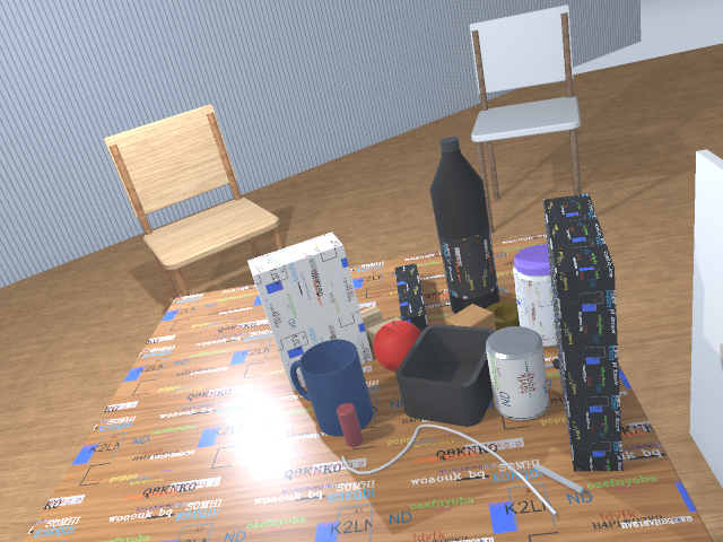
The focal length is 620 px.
How far does the camera sit from the box at (x=585, y=331)? [inches]
About 25.7 in.
Is the spot at pixel (x=663, y=268) farther from the camera than the spot at pixel (x=329, y=417)? Yes or no?
Yes.
Distance of the spot at pixel (x=487, y=342) relative to the box at (x=585, y=331)? [inches]
About 7.7 in.
i need the depth for the spot at pixel (x=644, y=530)
[inches]
About 26.1 in.
What depth does the camera see the spot at pixel (x=522, y=333) at? [inches]
About 32.8 in.
